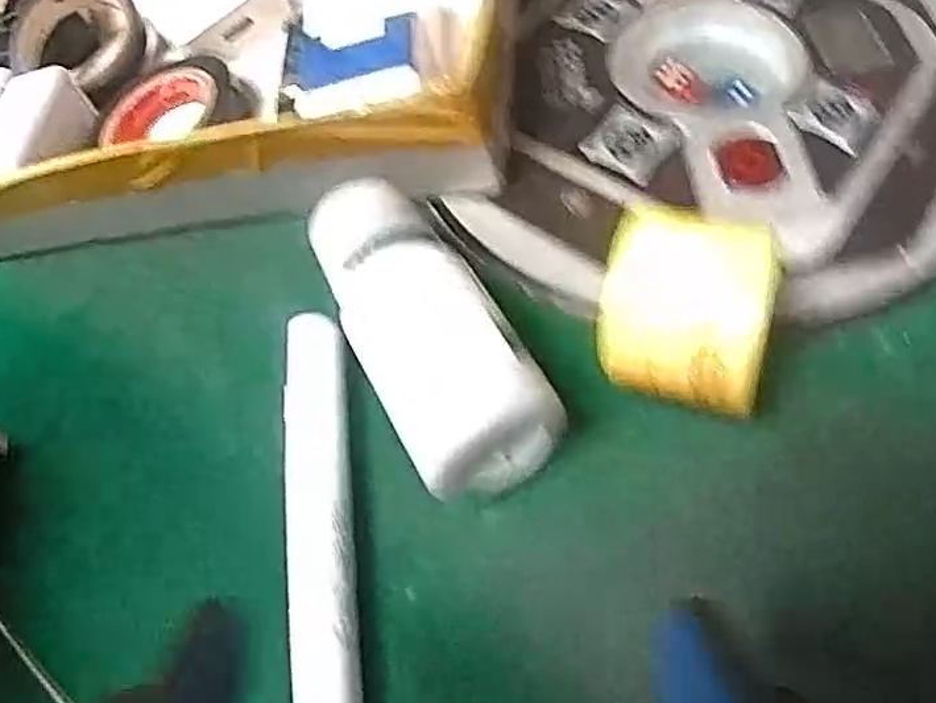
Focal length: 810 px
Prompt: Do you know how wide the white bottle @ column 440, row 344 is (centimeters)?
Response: Around 3.3cm, I'd say.

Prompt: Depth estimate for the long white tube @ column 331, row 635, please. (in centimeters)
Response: 16.9cm from the camera.

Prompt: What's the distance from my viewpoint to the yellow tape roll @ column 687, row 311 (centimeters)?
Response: 15.7cm.

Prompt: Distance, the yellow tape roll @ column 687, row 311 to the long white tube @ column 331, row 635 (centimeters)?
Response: approx 10.1cm

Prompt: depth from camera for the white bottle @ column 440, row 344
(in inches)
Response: The camera is 6.7in from the white bottle @ column 440, row 344.

